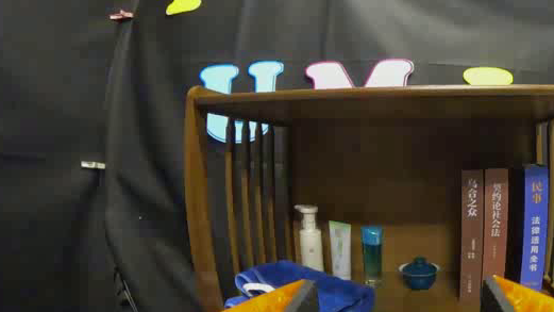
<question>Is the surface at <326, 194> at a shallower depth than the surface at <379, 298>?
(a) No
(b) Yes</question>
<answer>(a)</answer>
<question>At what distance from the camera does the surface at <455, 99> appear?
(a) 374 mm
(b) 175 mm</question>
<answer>(a)</answer>
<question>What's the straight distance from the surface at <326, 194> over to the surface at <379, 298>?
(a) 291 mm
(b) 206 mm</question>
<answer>(a)</answer>
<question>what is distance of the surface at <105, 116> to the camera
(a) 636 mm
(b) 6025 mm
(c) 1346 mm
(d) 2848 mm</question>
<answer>(c)</answer>
